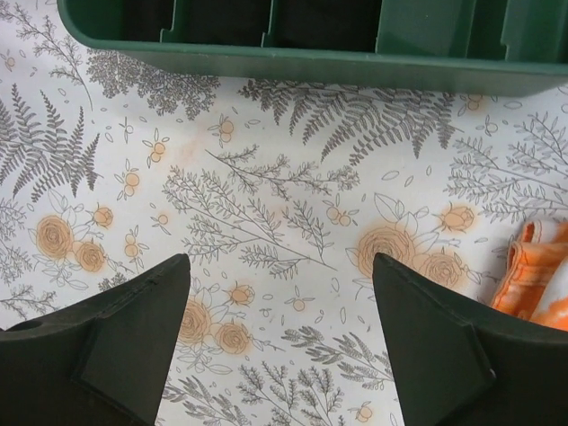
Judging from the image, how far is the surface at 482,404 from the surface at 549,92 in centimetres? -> 23.9 centimeters
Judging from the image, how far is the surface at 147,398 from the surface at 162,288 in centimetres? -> 3.3 centimeters
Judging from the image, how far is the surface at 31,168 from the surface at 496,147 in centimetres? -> 38.2 centimeters
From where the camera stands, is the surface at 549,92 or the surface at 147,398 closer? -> the surface at 147,398
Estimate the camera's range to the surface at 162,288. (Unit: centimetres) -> 11.6 centimeters
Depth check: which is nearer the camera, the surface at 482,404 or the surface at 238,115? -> the surface at 482,404
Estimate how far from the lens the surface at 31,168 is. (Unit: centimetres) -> 31.7 centimeters
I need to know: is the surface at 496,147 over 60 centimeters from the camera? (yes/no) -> no
